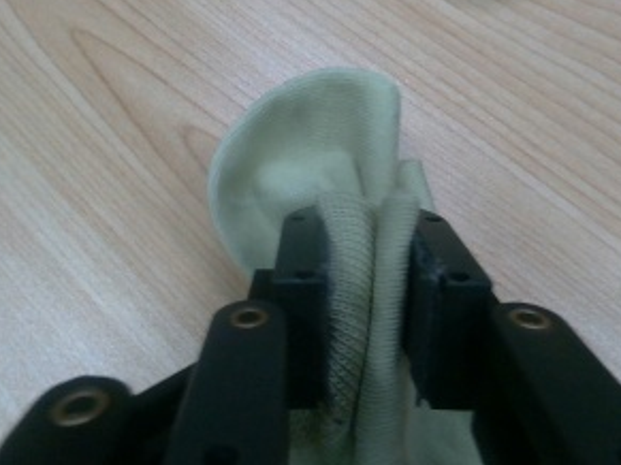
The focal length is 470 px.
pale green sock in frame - yep
